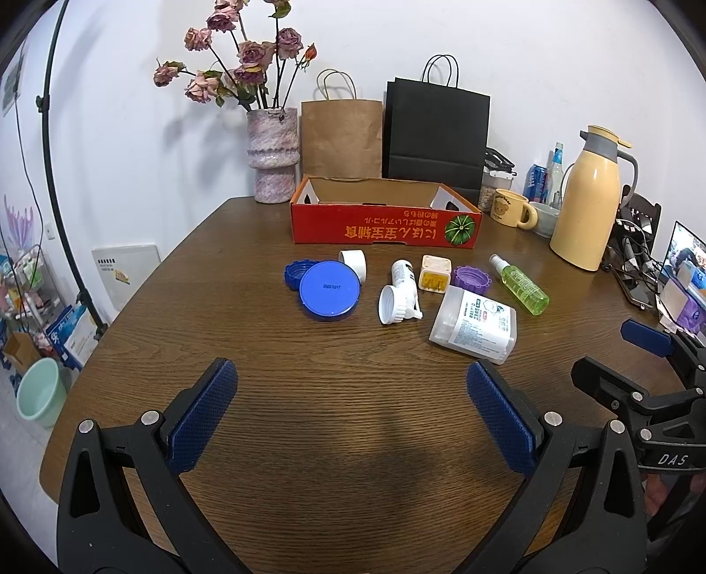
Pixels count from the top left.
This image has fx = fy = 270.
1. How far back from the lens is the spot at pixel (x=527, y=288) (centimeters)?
31.0 centimeters
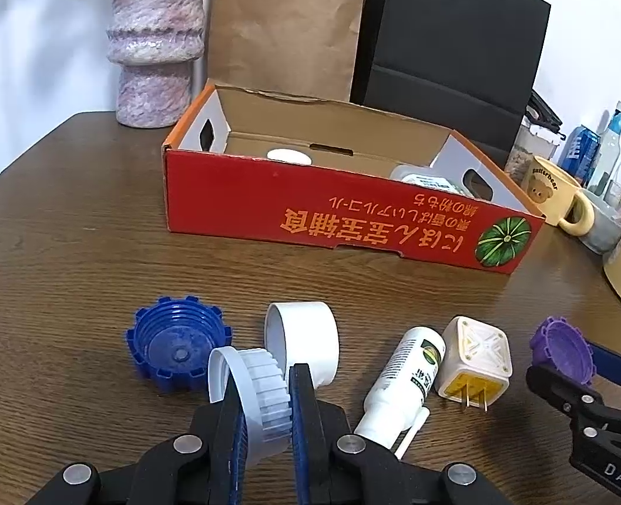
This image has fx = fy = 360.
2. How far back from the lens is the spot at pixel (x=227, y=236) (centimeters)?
26.9 centimeters
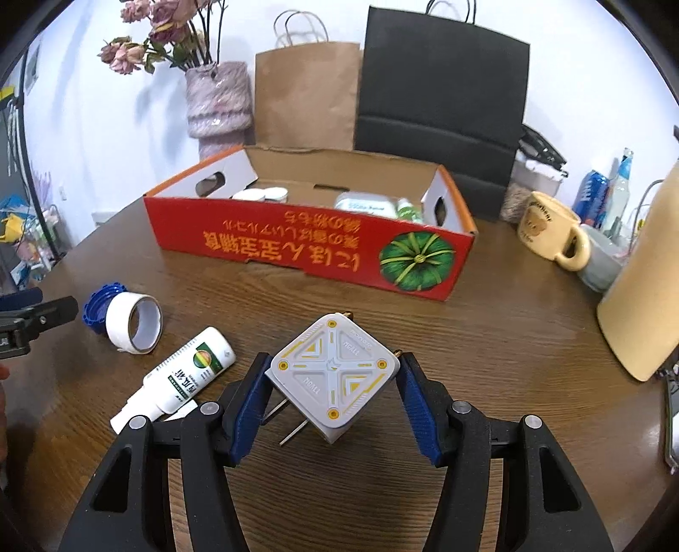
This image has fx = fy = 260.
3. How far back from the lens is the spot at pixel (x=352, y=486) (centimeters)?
10.8 centimeters
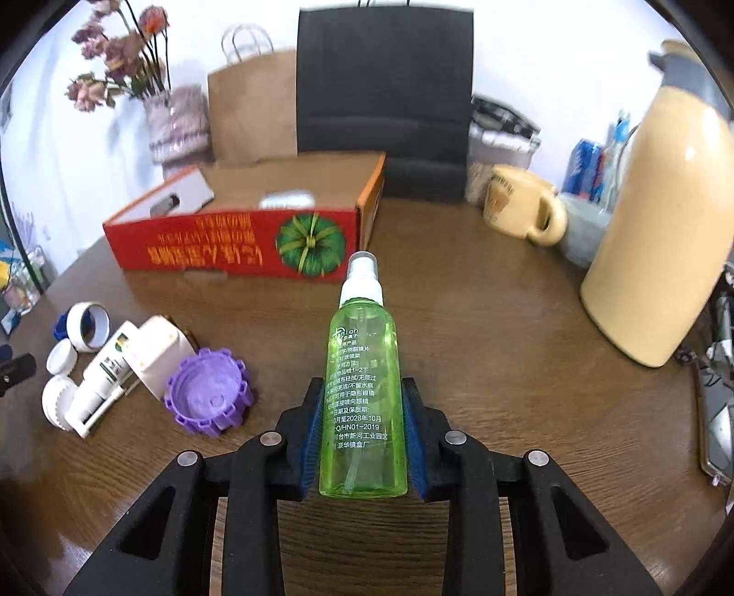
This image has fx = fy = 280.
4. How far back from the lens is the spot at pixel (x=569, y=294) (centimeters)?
23.6 centimeters
